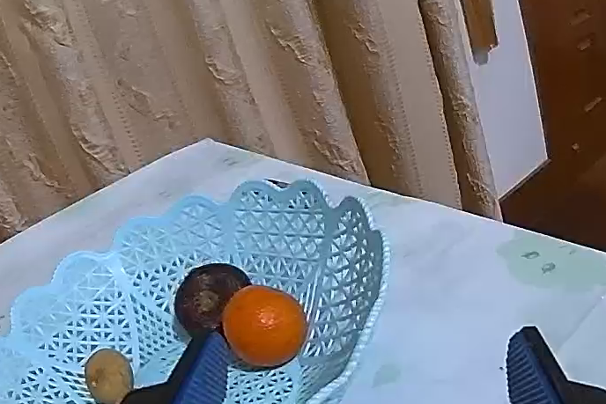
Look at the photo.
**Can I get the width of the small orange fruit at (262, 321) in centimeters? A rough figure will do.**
The small orange fruit at (262, 321) has a width of 4 centimetres.

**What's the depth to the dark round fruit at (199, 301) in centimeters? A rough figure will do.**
In this image, the depth of the dark round fruit at (199, 301) is roughly 26 centimetres.

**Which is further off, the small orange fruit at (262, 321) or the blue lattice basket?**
In this photo, of the small orange fruit at (262, 321) and the blue lattice basket, the more distant one is the blue lattice basket.

